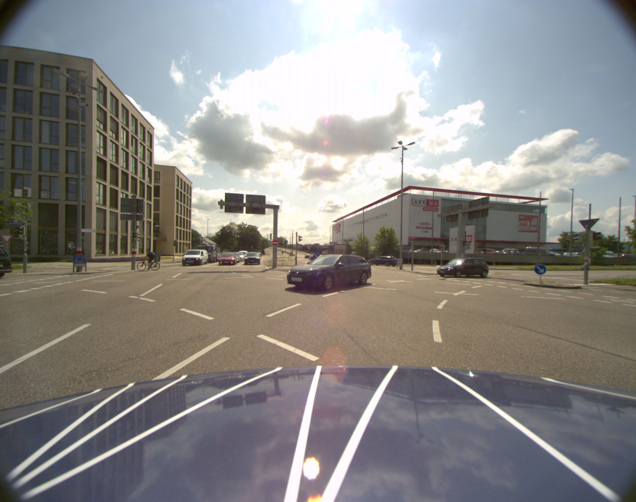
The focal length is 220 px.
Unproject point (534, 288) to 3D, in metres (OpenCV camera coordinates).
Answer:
(11.54, 2.00, 11.86)

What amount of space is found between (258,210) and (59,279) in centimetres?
1352

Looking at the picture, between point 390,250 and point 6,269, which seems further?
point 390,250

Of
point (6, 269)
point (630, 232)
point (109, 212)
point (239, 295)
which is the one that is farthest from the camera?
point (630, 232)

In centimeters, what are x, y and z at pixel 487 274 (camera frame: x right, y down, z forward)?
(1304, 183, 1711)

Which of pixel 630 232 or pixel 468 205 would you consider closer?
pixel 468 205

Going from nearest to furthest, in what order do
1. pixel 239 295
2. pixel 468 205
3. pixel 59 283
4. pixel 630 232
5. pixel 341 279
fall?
pixel 239 295
pixel 341 279
pixel 59 283
pixel 468 205
pixel 630 232

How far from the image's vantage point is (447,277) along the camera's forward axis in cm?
1709

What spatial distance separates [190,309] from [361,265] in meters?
7.43

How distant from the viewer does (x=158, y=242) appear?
5723 cm

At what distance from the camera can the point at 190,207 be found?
232 feet

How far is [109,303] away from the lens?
715 centimetres

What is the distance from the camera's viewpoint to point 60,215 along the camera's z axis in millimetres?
29266

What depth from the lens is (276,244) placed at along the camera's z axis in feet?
68.4

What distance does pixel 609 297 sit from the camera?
31.2ft

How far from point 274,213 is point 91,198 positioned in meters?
27.8

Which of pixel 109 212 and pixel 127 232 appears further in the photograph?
pixel 127 232

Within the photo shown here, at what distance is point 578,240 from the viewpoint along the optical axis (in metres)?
13.4

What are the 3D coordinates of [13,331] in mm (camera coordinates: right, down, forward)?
(-6238, 1664, 4635)

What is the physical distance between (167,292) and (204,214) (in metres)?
70.4

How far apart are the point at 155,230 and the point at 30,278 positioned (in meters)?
48.1

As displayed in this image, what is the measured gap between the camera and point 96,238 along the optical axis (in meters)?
30.8

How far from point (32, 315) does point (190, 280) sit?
21.2 feet
